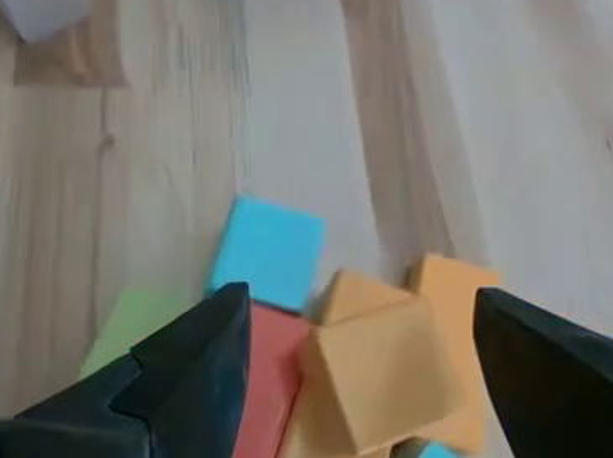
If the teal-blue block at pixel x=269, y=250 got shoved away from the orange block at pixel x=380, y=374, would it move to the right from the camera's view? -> no
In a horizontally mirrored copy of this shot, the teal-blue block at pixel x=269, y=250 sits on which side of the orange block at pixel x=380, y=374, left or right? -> right
